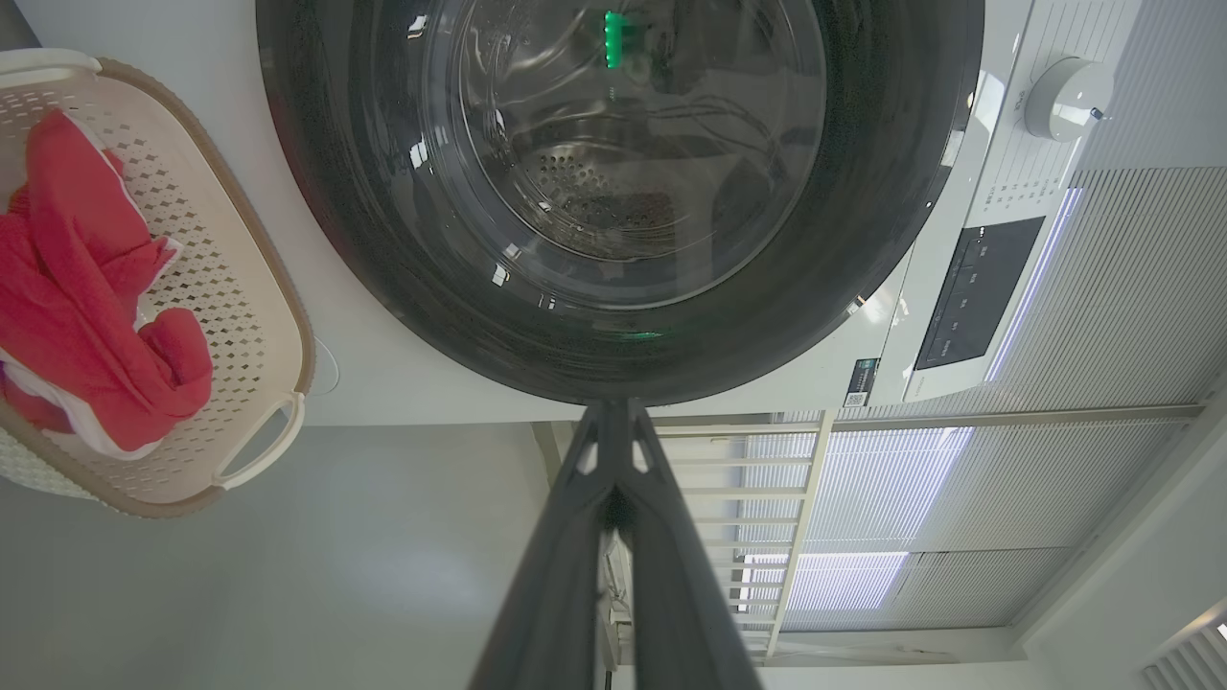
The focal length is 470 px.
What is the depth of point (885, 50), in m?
0.30
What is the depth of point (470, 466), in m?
1.18
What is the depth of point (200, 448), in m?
0.38
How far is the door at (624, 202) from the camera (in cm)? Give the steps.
Actual size ≈ 46.9 cm
Opposite edges: (309, 202), (928, 202)
Size in pixels = 928 − 309 = 619 px
Distance from the camera = focal length × actual size ÷ size in pixels = 470 × 46.9 ÷ 619 = 35.6 cm
